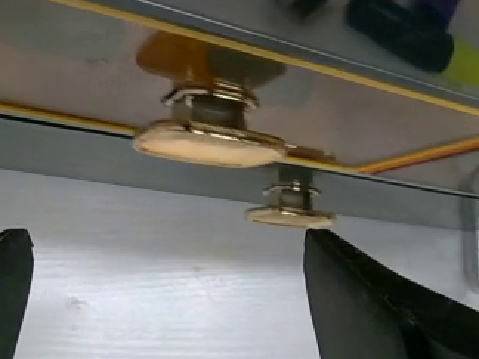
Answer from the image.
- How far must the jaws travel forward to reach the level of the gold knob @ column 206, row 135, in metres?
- 0.014 m
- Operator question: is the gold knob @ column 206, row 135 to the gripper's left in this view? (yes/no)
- no
